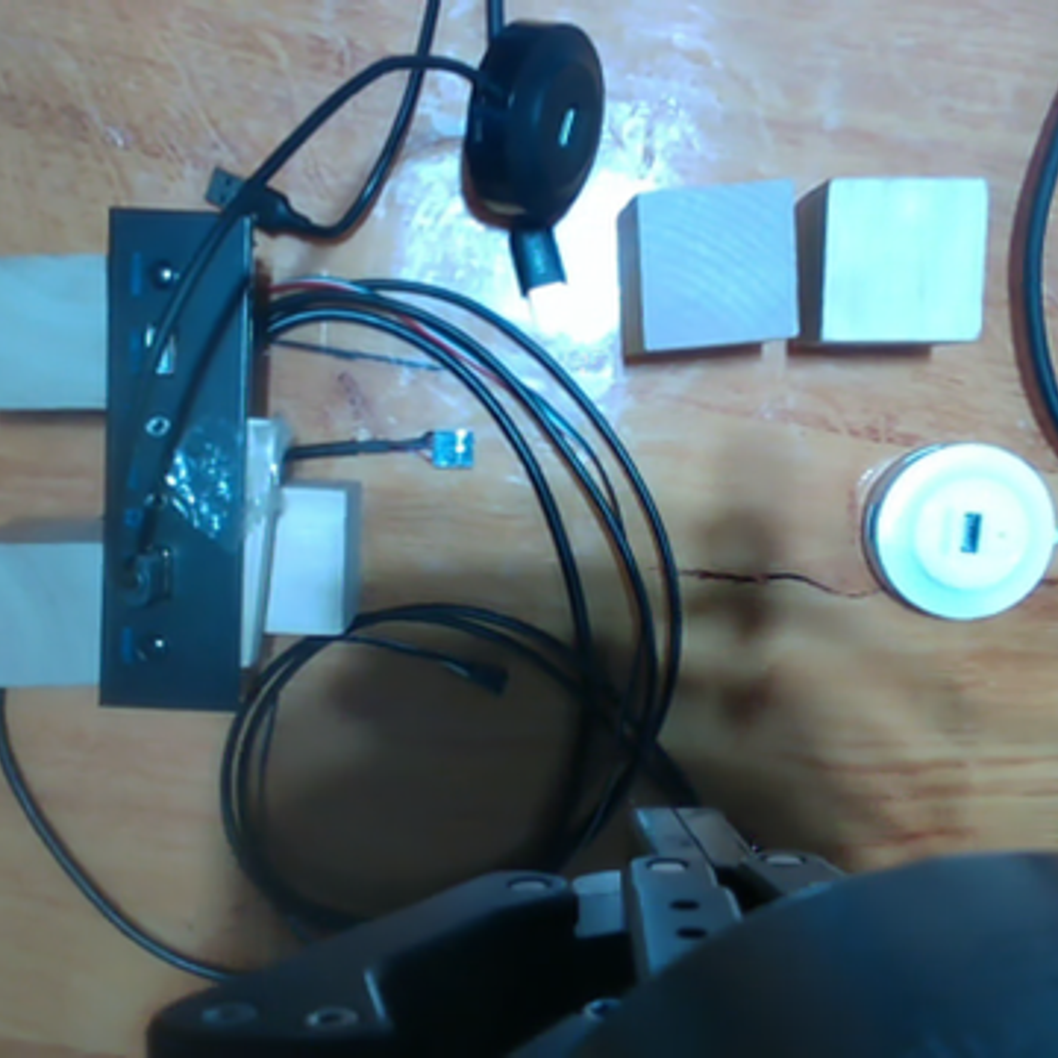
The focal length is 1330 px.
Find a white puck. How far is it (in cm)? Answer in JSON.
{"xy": [956, 515], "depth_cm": 44.8}
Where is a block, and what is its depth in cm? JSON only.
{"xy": [891, 233], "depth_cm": 41.3}
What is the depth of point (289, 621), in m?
0.43
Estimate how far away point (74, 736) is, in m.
0.49
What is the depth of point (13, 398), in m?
0.42
